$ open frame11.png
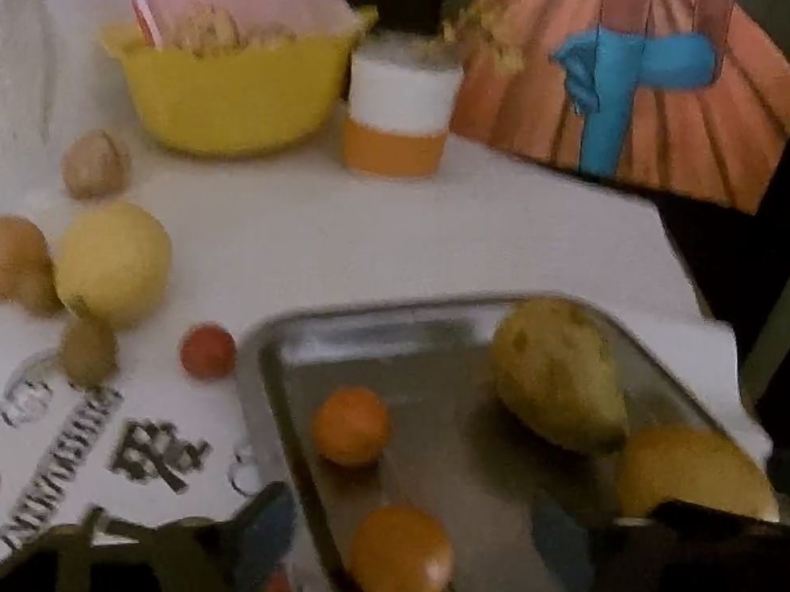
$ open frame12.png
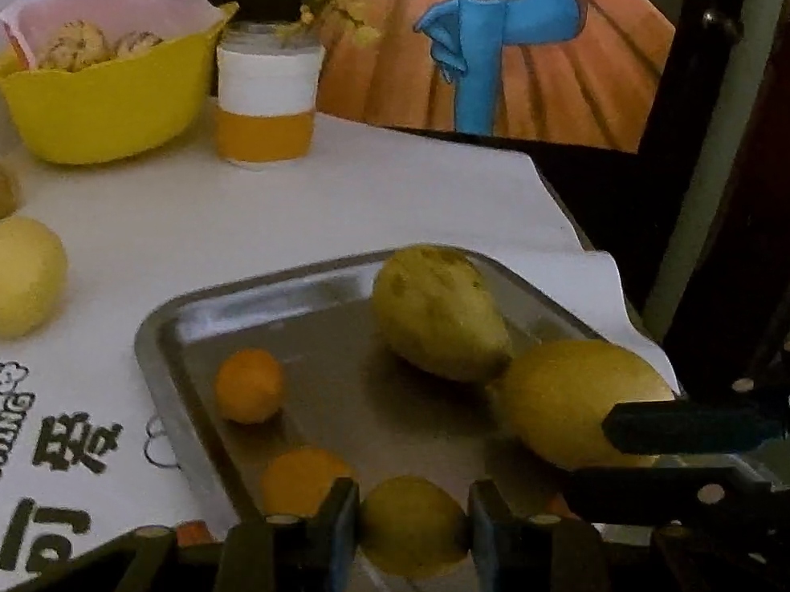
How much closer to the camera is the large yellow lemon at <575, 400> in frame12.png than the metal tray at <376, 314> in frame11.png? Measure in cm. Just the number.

7.7

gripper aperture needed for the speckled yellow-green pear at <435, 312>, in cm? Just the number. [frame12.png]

5.0

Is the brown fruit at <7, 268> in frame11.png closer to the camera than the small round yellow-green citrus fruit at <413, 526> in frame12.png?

Nope

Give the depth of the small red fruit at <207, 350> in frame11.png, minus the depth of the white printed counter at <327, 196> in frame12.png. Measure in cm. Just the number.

-17.0

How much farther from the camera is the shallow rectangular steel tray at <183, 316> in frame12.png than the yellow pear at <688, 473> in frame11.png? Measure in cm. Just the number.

8.0

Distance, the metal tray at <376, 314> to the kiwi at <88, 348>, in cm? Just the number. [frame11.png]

13.3

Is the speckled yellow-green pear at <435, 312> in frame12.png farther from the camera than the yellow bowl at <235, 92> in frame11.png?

Nope

